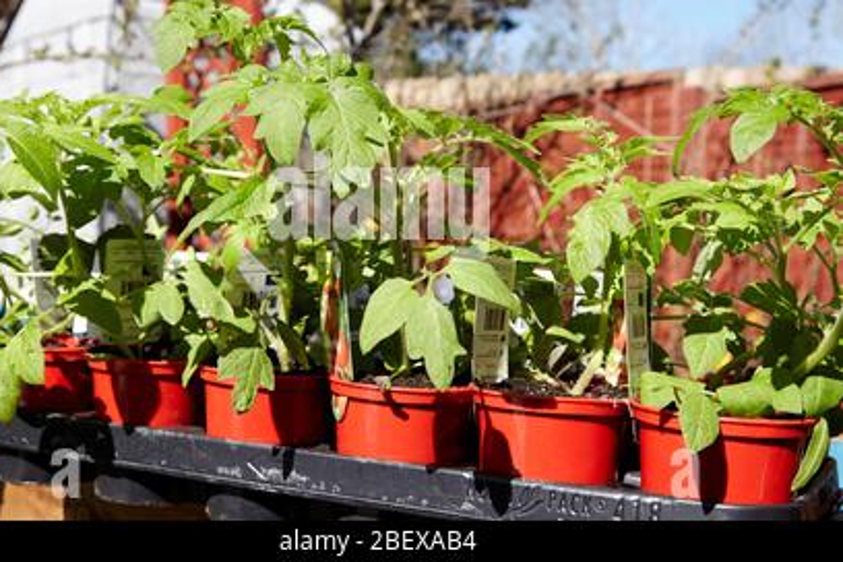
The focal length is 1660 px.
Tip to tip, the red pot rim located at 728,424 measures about 9.1 centimetres.
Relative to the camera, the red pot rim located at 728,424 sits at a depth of 85.6 centimetres.
